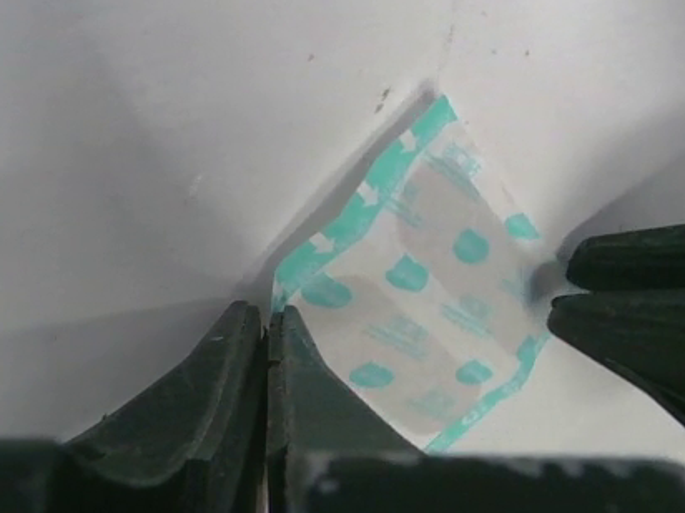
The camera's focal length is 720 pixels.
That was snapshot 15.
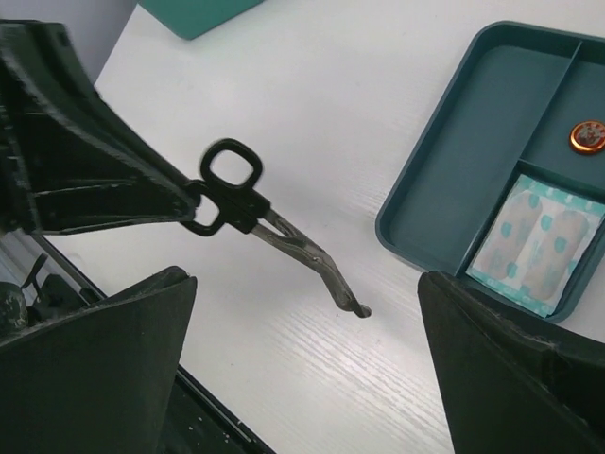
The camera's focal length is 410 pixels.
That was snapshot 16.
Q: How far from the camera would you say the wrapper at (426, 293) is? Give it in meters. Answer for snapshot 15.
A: 0.174 m.
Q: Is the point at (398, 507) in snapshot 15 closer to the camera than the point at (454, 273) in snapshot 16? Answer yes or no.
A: Yes.
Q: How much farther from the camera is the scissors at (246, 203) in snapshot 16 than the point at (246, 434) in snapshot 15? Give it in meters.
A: 0.137 m.
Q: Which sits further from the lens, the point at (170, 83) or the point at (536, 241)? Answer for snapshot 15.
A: The point at (536, 241).
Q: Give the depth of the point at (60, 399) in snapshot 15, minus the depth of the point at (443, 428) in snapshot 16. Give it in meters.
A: -0.171 m.
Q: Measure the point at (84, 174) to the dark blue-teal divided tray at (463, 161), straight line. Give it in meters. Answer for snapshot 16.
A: 0.288 m.
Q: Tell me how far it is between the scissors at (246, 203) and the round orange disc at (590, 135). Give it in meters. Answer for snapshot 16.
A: 0.265 m.
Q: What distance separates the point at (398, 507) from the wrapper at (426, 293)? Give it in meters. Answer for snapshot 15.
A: 0.142 m.
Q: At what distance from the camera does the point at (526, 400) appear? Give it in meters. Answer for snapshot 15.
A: 0.213 m.
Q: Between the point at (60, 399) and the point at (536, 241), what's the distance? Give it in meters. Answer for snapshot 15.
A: 0.118 m.
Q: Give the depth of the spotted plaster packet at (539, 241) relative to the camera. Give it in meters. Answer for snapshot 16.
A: 0.301 m.
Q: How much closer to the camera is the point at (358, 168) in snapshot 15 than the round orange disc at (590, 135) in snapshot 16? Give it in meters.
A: 0.150 m.
